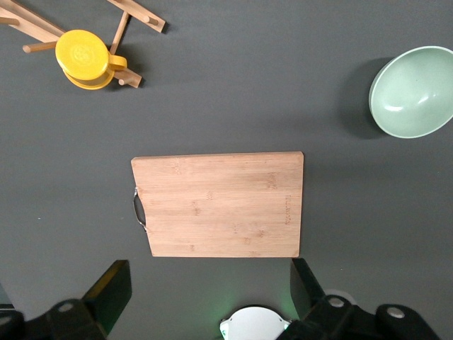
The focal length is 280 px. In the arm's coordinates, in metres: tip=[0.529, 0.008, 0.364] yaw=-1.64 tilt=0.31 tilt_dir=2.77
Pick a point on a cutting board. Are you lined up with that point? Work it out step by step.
Cutting board: pixel (231, 205)
Going straight down, the gripper lands at: (241, 131)
Error right in the picture ~ -0.019 m
Error up in the picture ~ -0.148 m
Picture right, in the arm's axes = (cos(yaw), sin(yaw)) = (cos(-1.64), sin(-1.64)) = (-0.069, -0.998)
Picture up, in the arm's axes = (-sin(yaw), cos(yaw)) = (0.998, -0.069)
Move = error right * picture right + error up * picture up = -0.019 * (-0.069, -0.998) + (-0.148) * (0.998, -0.069) = (-0.146, 0.029) m
New position = tip + move = (0.529, 0.008) + (-0.146, 0.029) = (0.383, 0.037) m
Length of the move = sqrt((-0.146)**2 + 0.029**2) = 0.149 m
Lined up (within 0.02 m)? 0.149 >= 0.02, so no
